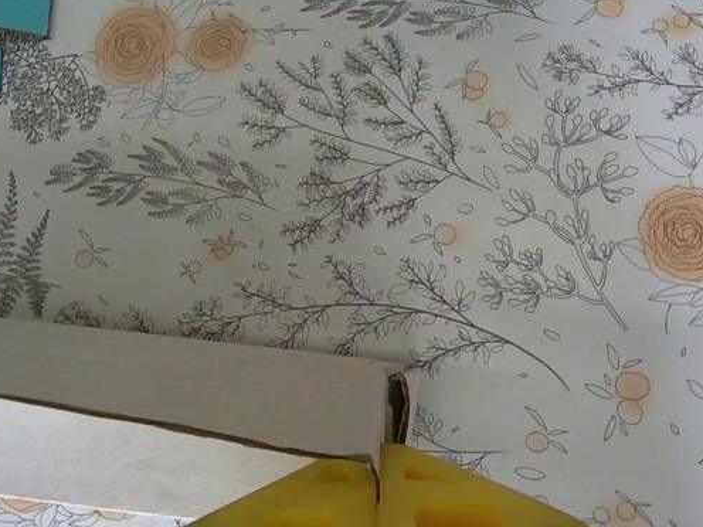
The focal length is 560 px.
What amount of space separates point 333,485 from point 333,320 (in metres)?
0.154

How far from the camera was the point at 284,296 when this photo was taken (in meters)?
0.235

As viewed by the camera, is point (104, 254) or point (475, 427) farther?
point (104, 254)

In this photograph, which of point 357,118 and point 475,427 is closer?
point 475,427

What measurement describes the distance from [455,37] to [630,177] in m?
0.096

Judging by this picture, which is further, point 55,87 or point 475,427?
point 55,87

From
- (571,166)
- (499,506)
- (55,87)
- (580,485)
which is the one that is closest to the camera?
(499,506)

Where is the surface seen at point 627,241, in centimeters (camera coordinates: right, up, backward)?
(11.1, 0.9, -21.9)

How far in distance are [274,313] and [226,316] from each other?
0.021 metres

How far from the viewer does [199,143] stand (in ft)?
0.828

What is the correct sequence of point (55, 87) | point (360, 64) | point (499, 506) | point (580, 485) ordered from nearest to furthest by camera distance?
point (499, 506)
point (580, 485)
point (360, 64)
point (55, 87)

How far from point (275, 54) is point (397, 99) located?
0.200 feet

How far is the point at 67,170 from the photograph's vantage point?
0.853 ft

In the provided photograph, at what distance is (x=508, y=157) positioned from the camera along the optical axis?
23.1cm

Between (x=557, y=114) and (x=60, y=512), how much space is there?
0.879 ft

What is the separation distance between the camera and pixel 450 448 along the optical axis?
21.6cm

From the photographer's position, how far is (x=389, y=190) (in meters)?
0.236

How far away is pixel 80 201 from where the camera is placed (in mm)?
256

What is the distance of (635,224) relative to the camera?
0.219 m

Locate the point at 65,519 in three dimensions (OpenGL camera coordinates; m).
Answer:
(-0.119, -0.107, -0.232)

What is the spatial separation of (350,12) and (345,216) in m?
0.096

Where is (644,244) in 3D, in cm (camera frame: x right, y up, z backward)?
(11.8, 0.8, -21.8)

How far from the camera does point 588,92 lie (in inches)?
9.09
